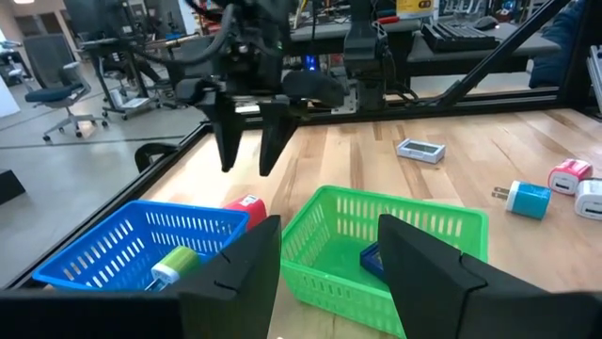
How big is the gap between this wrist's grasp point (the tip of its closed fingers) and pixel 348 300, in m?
0.137

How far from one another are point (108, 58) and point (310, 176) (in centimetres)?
431.9

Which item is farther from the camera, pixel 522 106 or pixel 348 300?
pixel 522 106

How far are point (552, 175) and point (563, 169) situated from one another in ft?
0.041

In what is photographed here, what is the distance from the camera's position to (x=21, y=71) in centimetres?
460.8

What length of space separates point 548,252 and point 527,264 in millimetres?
28

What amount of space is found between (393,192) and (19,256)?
7.508 ft

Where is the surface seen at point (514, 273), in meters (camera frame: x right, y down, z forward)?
(0.181, 0.087, 0.259)

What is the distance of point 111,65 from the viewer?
3.784 metres

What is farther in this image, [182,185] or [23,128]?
[23,128]

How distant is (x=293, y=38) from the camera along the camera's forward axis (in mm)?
949

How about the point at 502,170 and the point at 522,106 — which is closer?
the point at 502,170

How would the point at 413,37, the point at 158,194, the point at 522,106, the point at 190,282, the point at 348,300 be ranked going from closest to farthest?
the point at 190,282 < the point at 348,300 < the point at 158,194 < the point at 522,106 < the point at 413,37

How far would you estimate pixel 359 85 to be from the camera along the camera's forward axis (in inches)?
23.30

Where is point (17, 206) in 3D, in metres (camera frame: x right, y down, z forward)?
(-2.185, 0.263, 2.302)

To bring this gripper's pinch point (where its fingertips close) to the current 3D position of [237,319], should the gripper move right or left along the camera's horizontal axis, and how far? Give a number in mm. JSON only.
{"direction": "left", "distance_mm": 23}

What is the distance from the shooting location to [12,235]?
1.958 meters

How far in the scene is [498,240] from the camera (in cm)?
29.4

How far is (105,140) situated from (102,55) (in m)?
1.059

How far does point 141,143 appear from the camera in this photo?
3.204 metres

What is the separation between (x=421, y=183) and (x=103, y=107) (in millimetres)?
4671

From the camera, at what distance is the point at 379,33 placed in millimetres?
540

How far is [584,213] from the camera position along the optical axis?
0.305m

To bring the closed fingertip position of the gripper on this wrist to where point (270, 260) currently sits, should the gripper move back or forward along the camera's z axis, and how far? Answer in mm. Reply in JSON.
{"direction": "back", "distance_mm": 26}

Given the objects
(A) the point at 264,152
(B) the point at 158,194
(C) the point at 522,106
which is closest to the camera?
(A) the point at 264,152

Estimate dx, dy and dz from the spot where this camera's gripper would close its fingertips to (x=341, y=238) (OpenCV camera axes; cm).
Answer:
(3.0, 5.0, 21.0)

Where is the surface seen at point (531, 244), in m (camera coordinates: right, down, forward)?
(0.216, 0.068, 0.285)
